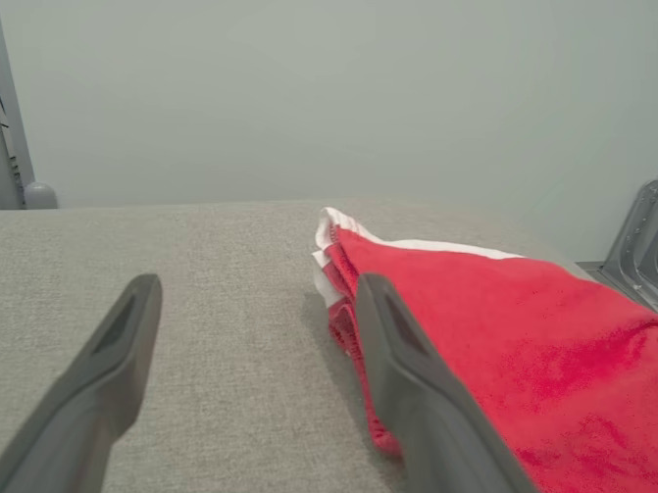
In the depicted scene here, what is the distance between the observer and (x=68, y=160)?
59.9 centimetres

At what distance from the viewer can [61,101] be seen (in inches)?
21.97

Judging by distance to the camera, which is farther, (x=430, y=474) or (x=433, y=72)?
(x=433, y=72)

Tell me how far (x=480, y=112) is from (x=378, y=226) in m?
0.439

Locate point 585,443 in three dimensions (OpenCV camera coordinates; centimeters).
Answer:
(8.1, 6.3, 16.8)

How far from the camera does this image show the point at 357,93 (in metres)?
0.655

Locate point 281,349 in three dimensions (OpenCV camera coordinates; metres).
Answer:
(-0.023, 0.048, 0.226)

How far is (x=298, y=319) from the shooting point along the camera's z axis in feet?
0.813

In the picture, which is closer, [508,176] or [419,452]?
[419,452]

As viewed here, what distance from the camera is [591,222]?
88.9 centimetres

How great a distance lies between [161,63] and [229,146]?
13.9cm

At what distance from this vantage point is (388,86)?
0.661 metres

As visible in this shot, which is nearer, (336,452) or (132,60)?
(336,452)

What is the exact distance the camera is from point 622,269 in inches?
34.96

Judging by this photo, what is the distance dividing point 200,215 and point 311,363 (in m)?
0.163

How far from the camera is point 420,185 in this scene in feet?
2.494

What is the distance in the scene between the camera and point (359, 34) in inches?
24.11

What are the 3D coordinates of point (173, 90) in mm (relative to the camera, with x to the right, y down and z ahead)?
(-196, -197, 588)

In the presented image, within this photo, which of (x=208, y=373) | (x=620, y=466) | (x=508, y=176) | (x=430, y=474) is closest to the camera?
(x=430, y=474)

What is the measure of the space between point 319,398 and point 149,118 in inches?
20.01

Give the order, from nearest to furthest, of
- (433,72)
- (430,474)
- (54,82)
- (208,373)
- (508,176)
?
(430,474) → (208,373) → (54,82) → (433,72) → (508,176)

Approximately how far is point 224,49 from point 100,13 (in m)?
0.148

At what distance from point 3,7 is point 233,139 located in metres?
0.308
